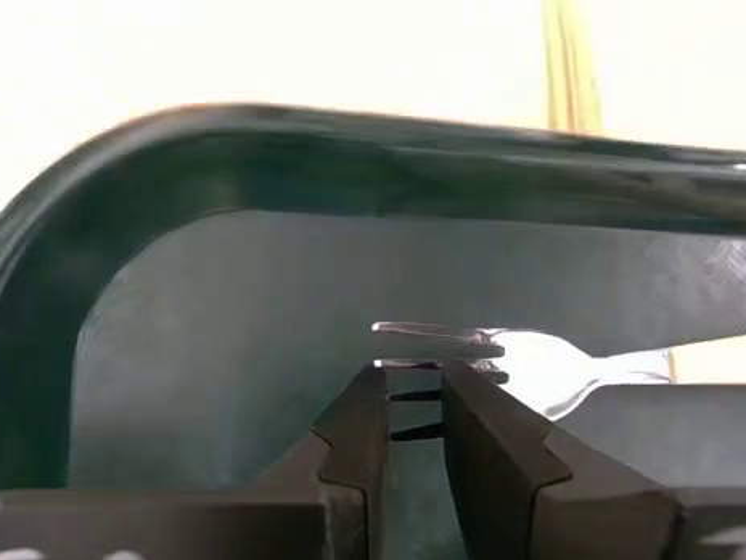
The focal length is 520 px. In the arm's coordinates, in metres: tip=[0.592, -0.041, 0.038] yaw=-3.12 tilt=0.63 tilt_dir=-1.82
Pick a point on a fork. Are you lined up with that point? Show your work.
Fork: at (537, 364)
Where the gripper would land if it went straight down: (379, 396)
Gap right in the picture ~ 0.045 m
Gap up in the picture ~ 0.009 m
Picture right, in the arm's axes = (cos(yaw), sin(yaw)) = (cos(-3.12), sin(-3.12)) = (-1.000, -0.022)
Picture up, in the arm's axes = (-sin(yaw), cos(yaw)) = (0.022, -1.000)
Move = gap right * picture right + gap up * picture up = 0.045 * (-1.000, -0.022) + 0.009 * (0.022, -1.000) = (-0.045, -0.010) m
Target = tip + move = (0.592, -0.041) + (-0.045, -0.010) = (0.547, -0.051) m
Distance to move = sqrt((-0.045)**2 + (-0.010)**2) = 0.046 m
Lined up (within 0.02 m)? 0.046 >= 0.02, so no
